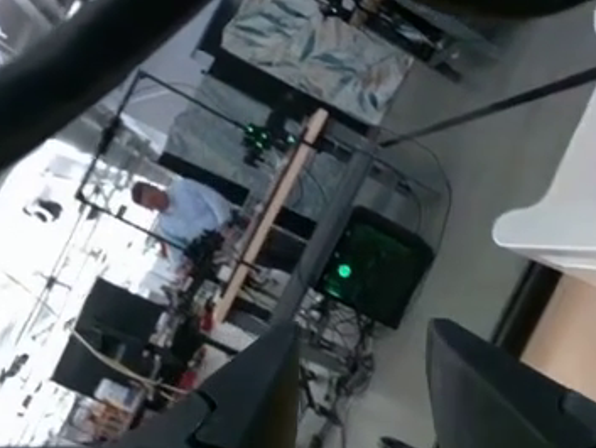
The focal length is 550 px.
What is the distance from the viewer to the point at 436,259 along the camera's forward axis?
8.951 ft

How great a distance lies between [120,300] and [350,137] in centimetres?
157.2

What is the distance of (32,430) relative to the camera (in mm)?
3585

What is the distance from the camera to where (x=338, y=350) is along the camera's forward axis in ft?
9.975

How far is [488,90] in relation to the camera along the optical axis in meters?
3.172

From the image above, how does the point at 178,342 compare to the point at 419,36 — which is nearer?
the point at 178,342

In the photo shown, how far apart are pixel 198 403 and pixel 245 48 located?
18.824 ft

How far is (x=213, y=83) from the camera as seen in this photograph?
5369 mm

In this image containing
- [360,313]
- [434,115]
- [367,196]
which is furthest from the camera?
[434,115]

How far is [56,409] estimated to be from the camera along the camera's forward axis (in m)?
3.595

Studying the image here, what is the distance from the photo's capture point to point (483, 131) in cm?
297.1

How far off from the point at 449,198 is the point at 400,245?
42.0 cm

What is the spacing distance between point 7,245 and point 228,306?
1725 mm

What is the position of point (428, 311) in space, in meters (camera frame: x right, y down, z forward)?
(0.617, 0.417, 2.556)

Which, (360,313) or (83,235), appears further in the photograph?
(83,235)

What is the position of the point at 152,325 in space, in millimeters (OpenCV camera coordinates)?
(-785, 551, 2970)

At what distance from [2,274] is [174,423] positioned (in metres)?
4.043

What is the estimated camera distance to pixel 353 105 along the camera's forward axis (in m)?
5.467

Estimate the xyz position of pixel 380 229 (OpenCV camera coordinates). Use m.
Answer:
(0.427, 0.028, 2.806)

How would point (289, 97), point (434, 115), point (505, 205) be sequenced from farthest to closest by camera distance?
point (289, 97) → point (434, 115) → point (505, 205)

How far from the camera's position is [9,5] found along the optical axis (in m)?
3.879

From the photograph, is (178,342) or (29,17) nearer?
(178,342)

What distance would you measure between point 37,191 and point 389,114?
10.305 ft
